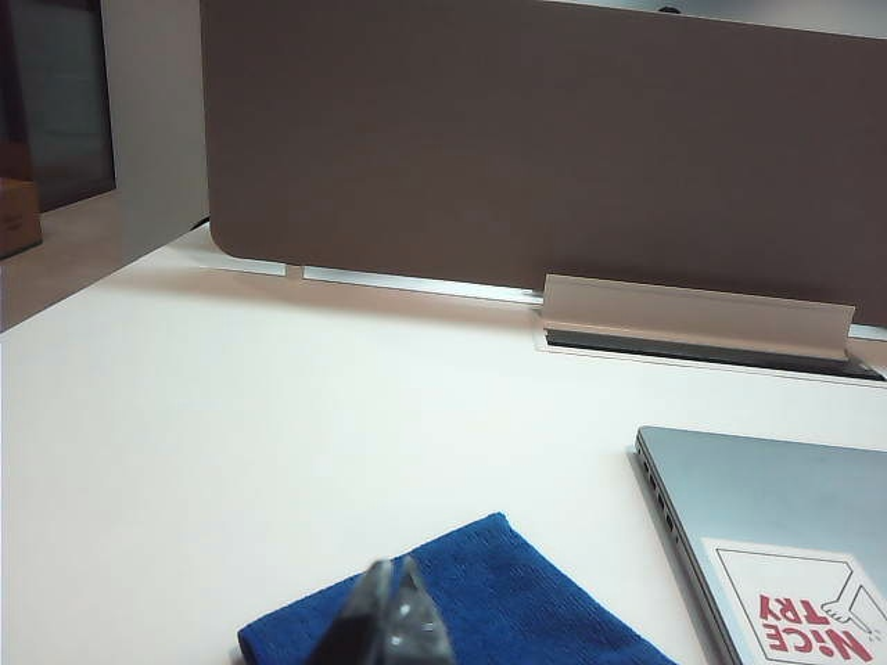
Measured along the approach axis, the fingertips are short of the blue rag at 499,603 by 0.15 m.
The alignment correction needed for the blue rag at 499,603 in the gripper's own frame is 0.03 m to the right and 0.19 m down.
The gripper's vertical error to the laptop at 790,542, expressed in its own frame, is 0.21 m down.
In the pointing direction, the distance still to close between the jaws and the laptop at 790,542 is 0.21 m.
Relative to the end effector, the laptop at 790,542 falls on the right.
